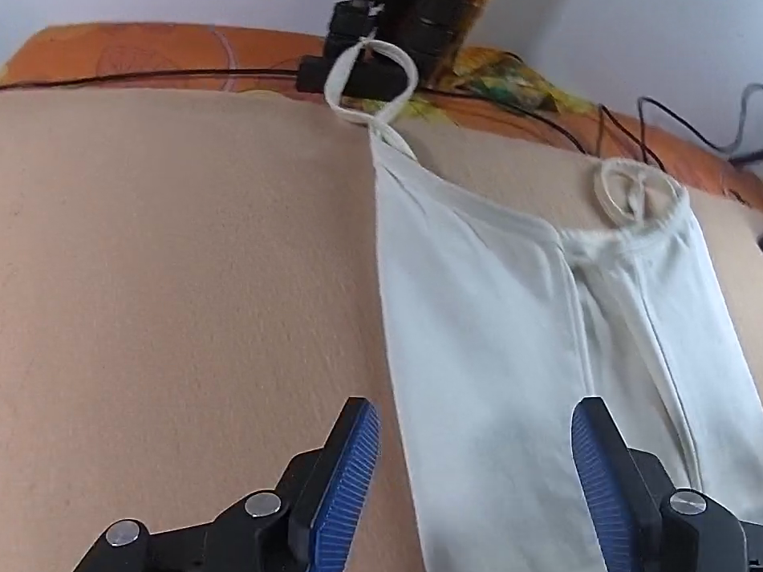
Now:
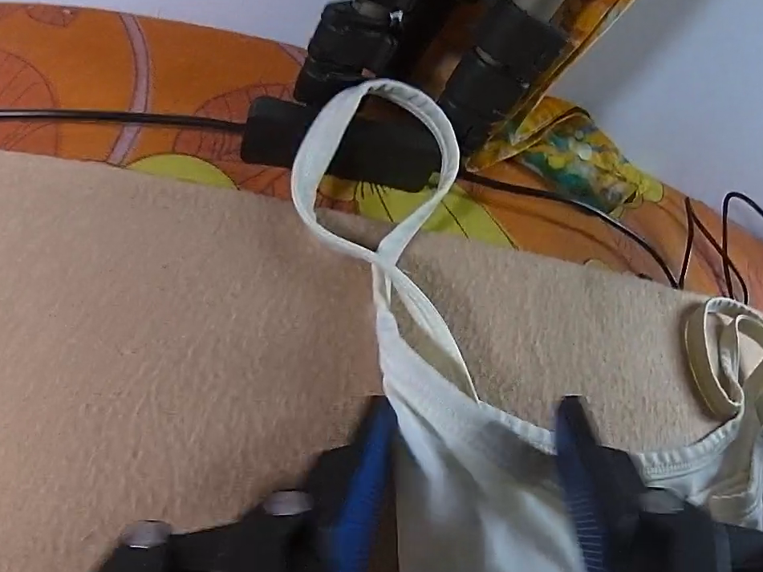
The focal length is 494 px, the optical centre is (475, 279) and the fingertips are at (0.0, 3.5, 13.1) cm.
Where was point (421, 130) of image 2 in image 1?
[395, 65]
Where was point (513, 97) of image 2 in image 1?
[444, 40]
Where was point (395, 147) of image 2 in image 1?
[381, 75]
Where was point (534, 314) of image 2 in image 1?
[470, 157]
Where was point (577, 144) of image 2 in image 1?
[512, 77]
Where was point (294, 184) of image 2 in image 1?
[326, 95]
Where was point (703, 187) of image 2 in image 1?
[625, 102]
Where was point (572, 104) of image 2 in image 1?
[503, 51]
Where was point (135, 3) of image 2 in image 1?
[215, 18]
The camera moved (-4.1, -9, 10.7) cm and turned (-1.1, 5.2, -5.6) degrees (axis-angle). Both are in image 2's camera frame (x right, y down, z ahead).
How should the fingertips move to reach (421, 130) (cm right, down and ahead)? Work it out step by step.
Same point in image 1: (395, 65)
Lens distortion: too large to triangulate
Estimated depth: about 16.6 cm
Right of the camera: about -1.9 cm
Down from the camera: about -5.2 cm
From the fingertips = (right, down, depth) - fingertips = (-1.9, -5.2, 16.6) - (0.0, 3.5, 13.1) = (-1.9, -8.7, 3.5) cm
Between the fingers? no
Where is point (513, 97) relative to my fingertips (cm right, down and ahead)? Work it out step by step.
Same point in image 1: (444, 40)
Lens distortion: noticeable, but triangulation still works here
Without the rotation = (444, 40) rotated by (1.1, -5.2, 5.6) degrees = (423, 22)
Parallax in x = 423 - 513 = -90 px
Pixels from centre = 423 - 475 = -52 px
Depth = (focal length * move right - pixels from centre * move ahead) / parallax = (494 * (-4.1) - (-52) * 10.7) / (-90) = (-2025.4 - (-556.4)) / (-90) = -1469 / (-90) = 16.3 cm
Right of the camera: about 1.3 cm
Down from the camera: about -6.3 cm
From the fingertips = (right, down, depth) - fingertips = (1.3, -6.3, 16.3) - (0.0, 3.5, 13.1) = (1.3, -9.8, 3.2) cm
Between the fingers? no
